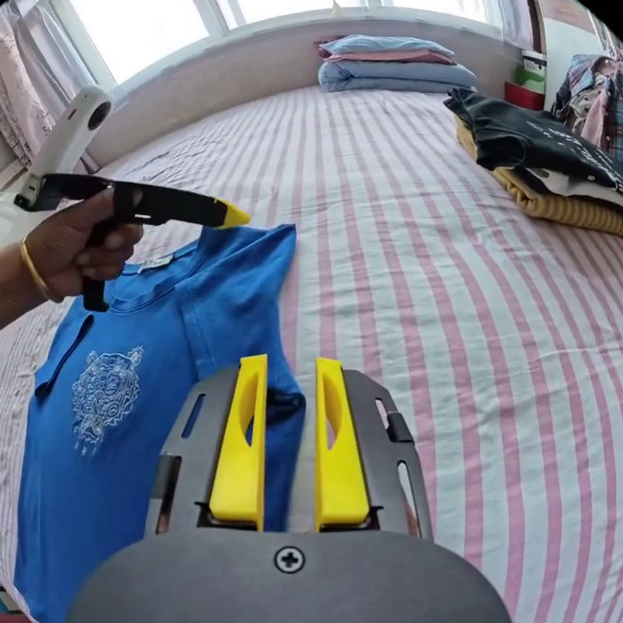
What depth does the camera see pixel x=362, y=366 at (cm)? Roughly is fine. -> approximately 19 cm
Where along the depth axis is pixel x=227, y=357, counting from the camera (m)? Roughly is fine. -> approximately 0.21 m
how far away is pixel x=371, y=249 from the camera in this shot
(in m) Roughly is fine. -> approximately 0.26 m
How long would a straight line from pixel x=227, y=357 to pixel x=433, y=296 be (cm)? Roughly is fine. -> approximately 19 cm
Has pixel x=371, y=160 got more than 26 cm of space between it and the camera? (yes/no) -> yes
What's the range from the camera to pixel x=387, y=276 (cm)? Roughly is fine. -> approximately 24 cm
